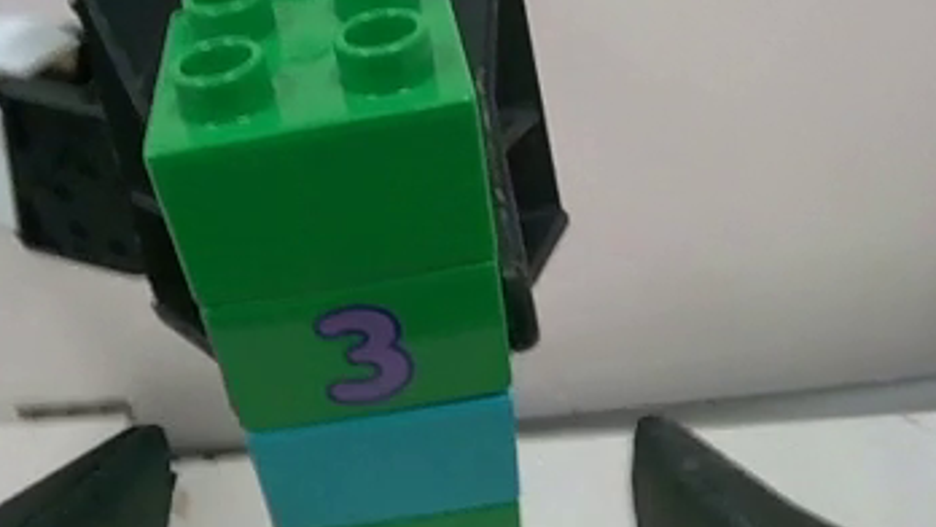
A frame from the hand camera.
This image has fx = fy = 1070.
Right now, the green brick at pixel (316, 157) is 6.0 centimeters from the gripper tips.
